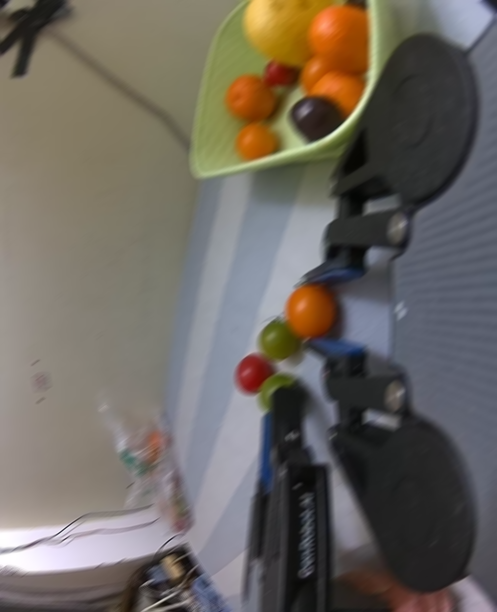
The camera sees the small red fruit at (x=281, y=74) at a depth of 153 millimetres.
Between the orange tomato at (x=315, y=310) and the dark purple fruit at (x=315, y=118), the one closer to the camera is the dark purple fruit.
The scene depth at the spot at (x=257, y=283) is 233 millimetres.
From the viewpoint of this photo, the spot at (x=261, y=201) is 222 millimetres away.
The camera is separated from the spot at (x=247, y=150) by 183 millimetres.
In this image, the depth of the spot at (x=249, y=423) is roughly 256 millimetres.
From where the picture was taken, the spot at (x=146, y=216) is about 332 millimetres away.
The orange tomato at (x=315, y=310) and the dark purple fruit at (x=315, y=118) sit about 94 millimetres from each other.
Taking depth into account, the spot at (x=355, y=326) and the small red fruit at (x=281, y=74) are 186 millimetres apart.
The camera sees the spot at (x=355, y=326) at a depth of 153 millimetres.
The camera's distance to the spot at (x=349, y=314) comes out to 154 millimetres.
